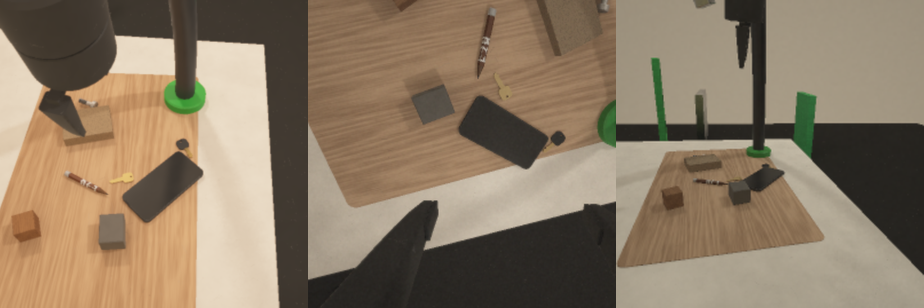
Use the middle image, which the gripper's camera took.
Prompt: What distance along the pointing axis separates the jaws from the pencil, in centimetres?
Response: 29.8 centimeters

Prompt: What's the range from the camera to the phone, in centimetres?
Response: 41.7 centimeters

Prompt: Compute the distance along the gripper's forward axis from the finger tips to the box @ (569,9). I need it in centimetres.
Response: 31.2 centimeters

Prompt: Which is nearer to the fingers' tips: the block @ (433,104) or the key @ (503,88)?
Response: The block

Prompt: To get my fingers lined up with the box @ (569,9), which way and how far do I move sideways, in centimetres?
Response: Right: 10.1 centimeters

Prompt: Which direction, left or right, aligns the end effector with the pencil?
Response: Left

